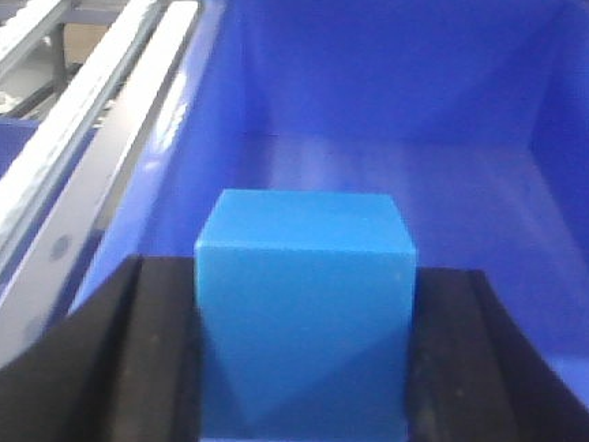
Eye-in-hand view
Does the deep blue bin at (438, 130) appear deeper in the image than the surface at (53, 434)? True or false? Don't guess: give not visible if it isn't shown.

True.

Ranking the surface at (137, 143) and the surface at (173, 7) by distance from the camera, which comes out farther? Reply in plain English.

The surface at (173, 7) sits farther back.

Give a pixel on the blue block, and its distance along the optical axis in centimeters. Don't guess: give not visible if it isn't shown.

(304, 319), 10.7 cm

The surface at (12, 67) — depth? Reply in plain English.

I'd say 88.8 cm.

